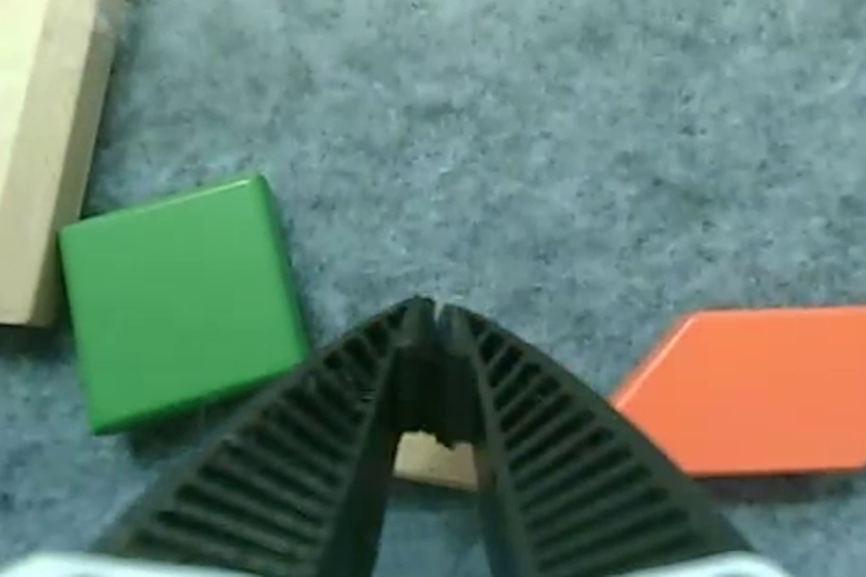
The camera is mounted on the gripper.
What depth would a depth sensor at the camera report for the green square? Approx. 5.4 in
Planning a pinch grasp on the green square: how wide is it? Approx. 1.4 in
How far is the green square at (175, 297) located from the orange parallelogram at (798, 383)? Approx. 4.0 in
